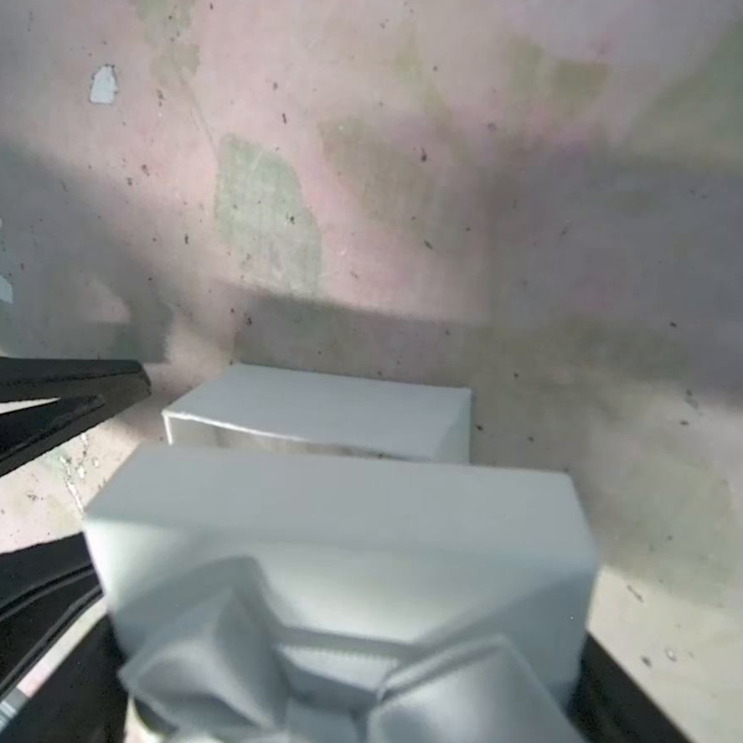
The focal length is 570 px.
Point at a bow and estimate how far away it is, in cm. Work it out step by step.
Location: (465, 727)
Endpoints: (129, 661), (584, 739)
Apparent span = √((584 - 129)² + (739 - 661)²) = 462 px
Real span ≈ 5.7 cm
Distance from the camera = focal length × real span / apparent span = 570 × 5.7 / 462 = 7.0 cm
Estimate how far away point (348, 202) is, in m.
0.143
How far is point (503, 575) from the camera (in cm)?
6.9
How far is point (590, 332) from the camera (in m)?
0.126
